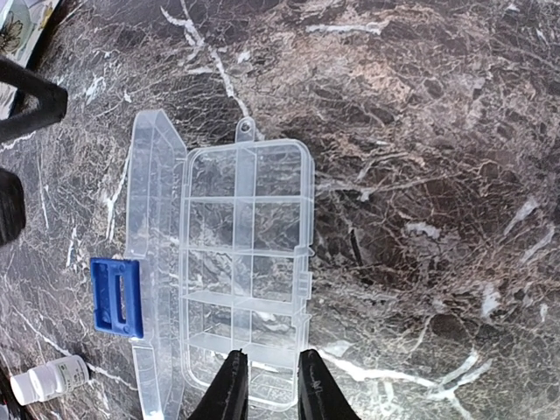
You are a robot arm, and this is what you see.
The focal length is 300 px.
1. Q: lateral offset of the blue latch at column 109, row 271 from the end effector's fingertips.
Left by 5.1 cm
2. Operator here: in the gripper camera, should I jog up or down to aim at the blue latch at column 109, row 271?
Up
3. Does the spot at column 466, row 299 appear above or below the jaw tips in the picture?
Above
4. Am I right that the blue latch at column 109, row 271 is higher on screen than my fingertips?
Yes
